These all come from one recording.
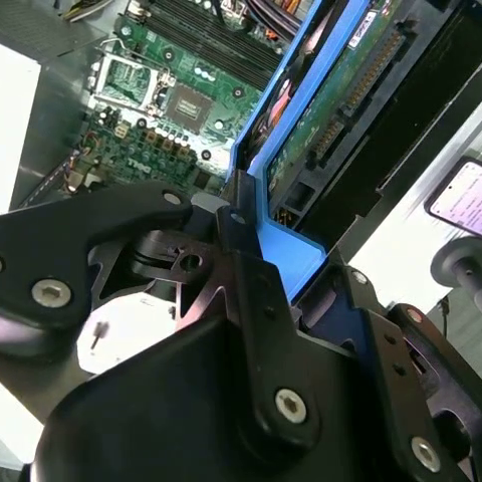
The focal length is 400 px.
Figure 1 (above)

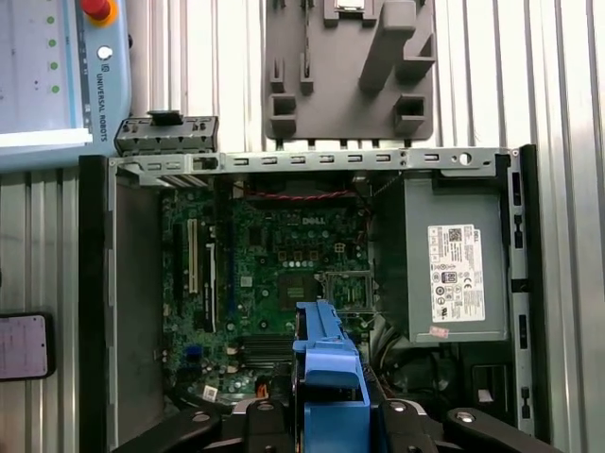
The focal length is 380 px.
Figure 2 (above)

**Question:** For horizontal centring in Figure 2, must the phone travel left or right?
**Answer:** Right.

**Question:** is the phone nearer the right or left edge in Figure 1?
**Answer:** Right.

